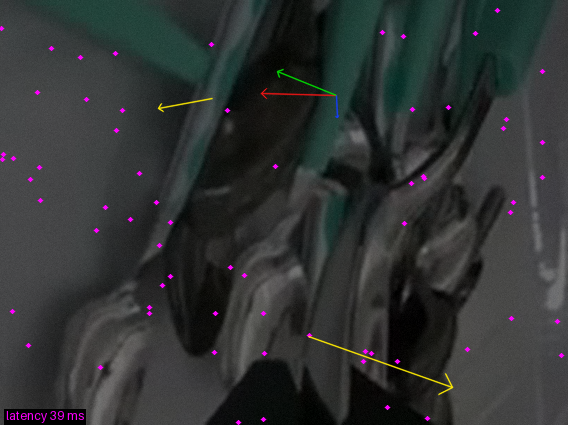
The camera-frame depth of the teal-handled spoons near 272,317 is 30.5 cm.
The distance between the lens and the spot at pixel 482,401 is 48.3 cm.
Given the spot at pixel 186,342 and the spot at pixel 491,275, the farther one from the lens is the spot at pixel 491,275.
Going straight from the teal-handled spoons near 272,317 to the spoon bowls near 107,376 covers 7.4 cm.
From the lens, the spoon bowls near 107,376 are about 24.7 cm away.
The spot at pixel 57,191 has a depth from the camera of 24.0 cm.
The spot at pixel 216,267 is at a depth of 28.1 cm.
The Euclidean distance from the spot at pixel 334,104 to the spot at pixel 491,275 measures 19.6 cm.
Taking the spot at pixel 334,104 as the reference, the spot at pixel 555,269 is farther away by 22.2 cm.
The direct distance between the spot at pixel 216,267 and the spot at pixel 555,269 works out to 29.1 cm.
